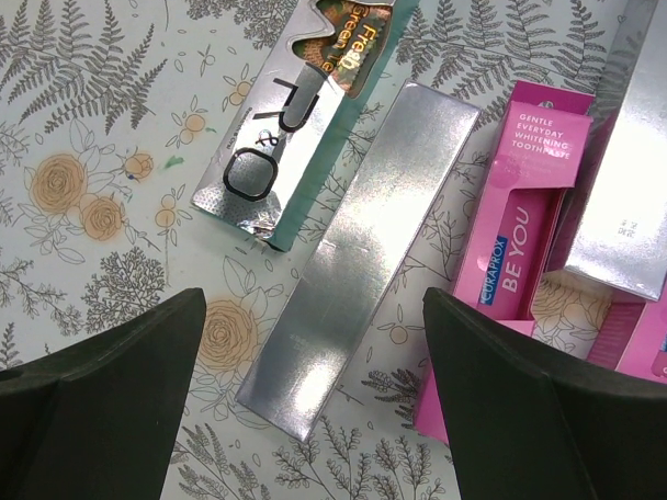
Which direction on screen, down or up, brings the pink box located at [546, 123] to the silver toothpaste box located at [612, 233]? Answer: down
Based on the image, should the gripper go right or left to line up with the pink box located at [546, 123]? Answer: right
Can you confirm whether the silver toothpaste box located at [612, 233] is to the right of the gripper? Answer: yes
